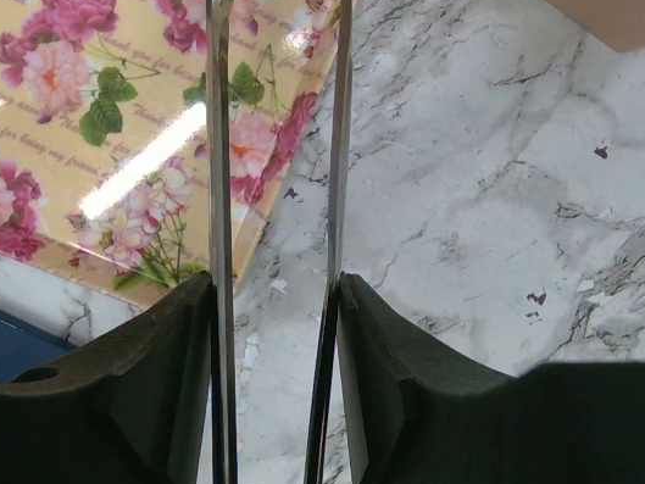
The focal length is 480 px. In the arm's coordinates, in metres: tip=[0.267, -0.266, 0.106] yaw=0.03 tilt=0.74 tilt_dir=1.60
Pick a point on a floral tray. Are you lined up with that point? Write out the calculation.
Floral tray: at (54, 38)
Going straight down, the gripper lands at: (283, 238)
Gap right in the picture ~ -0.104 m
Gap up in the picture ~ 0.094 m
Picture right, in the arm's axes = (cos(yaw), sin(yaw)) = (cos(0.03), sin(0.03)) = (1.000, 0.030)
Picture up, in the arm's axes = (-sin(yaw), cos(yaw)) = (-0.030, 1.000)
Move = gap right * picture right + gap up * picture up = -0.104 * (1.000, 0.030) + 0.094 * (-0.030, 1.000) = (-0.107, 0.091) m
Goal = tip + move = (0.267, -0.266) + (-0.107, 0.091) = (0.160, -0.175) m
Distance to move = sqrt((-0.107)**2 + 0.091**2) = 0.140 m
Lined up (within 0.02 m)? 0.140 >= 0.02, so no
